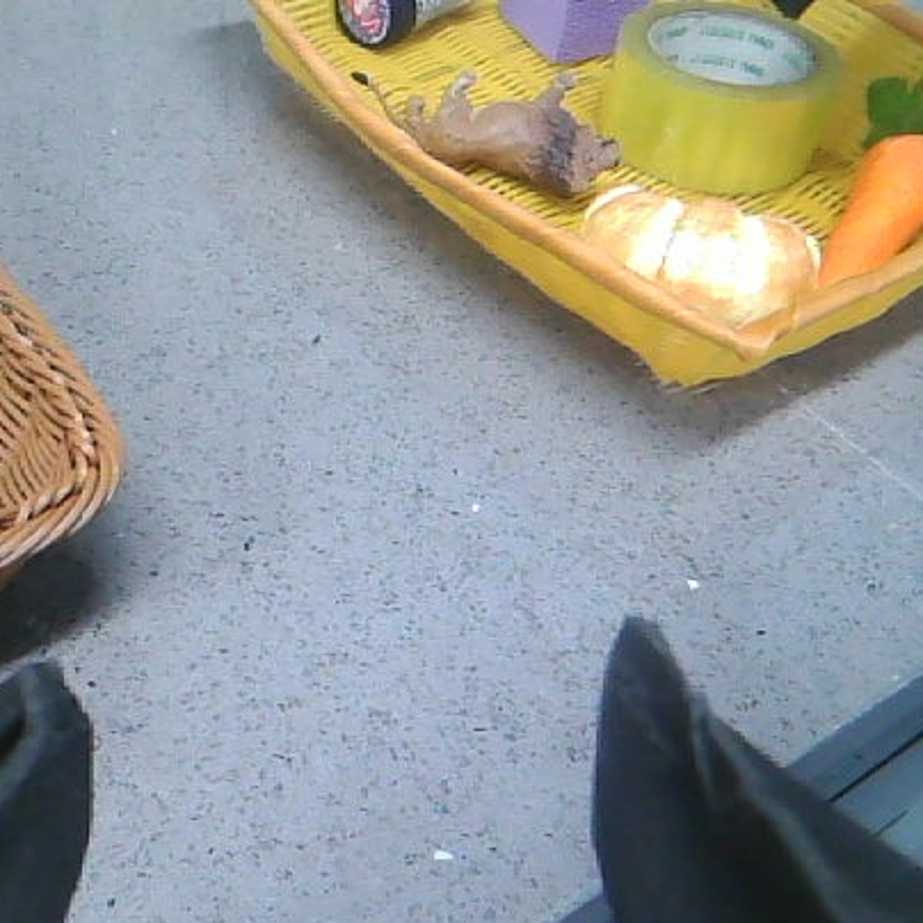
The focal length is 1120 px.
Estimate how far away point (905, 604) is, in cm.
39.0
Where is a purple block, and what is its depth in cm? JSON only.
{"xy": [563, 44], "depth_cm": 62.4}
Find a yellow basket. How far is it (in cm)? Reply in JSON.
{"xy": [522, 227], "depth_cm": 41.7}
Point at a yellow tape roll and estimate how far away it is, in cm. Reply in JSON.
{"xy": [720, 90], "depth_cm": 52.1}
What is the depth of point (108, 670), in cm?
35.0
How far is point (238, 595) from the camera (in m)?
0.37
